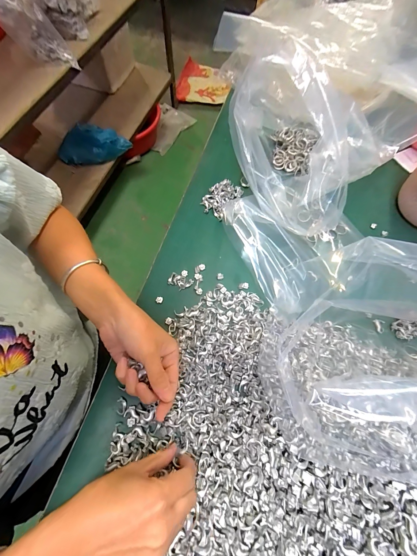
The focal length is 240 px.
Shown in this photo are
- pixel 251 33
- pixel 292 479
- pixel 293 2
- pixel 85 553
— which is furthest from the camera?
pixel 293 2

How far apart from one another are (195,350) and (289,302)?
0.15 metres

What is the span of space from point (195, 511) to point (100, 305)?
23.3 cm

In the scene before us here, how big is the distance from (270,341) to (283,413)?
0.09 meters

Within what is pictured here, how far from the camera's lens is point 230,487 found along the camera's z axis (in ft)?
0.83

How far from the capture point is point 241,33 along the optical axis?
516mm

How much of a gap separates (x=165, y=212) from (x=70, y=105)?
79.1cm

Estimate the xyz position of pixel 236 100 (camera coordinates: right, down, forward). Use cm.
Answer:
(3.8, -24.3, 32.8)

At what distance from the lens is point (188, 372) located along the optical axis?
30.8 centimetres

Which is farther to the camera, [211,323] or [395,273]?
[395,273]

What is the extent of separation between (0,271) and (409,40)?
78.2cm

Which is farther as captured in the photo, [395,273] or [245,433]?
[395,273]

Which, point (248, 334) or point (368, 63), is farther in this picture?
point (368, 63)

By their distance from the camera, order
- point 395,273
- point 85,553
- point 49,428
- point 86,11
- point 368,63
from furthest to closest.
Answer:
1. point 86,11
2. point 368,63
3. point 395,273
4. point 49,428
5. point 85,553

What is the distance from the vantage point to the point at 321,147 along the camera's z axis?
31.0 centimetres

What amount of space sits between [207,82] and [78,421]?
1931mm

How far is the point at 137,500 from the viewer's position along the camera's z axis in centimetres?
19.3

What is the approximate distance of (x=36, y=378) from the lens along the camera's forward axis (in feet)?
0.69

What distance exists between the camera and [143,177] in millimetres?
1310

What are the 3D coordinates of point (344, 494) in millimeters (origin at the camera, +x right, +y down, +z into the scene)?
(133, 213, 235)

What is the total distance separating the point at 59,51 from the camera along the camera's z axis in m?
0.73

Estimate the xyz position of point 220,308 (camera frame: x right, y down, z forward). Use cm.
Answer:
(1.7, 4.5, 34.9)

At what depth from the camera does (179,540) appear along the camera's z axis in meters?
0.23
